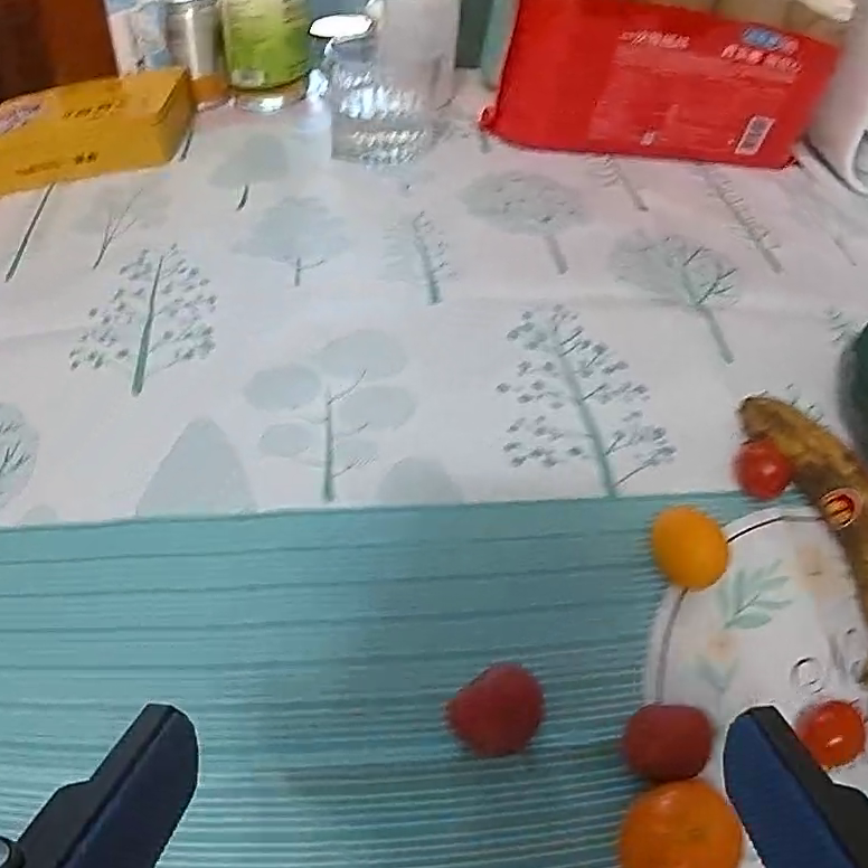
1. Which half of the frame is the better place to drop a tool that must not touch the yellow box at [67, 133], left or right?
Right.
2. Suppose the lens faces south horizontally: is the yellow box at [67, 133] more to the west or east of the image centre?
East.
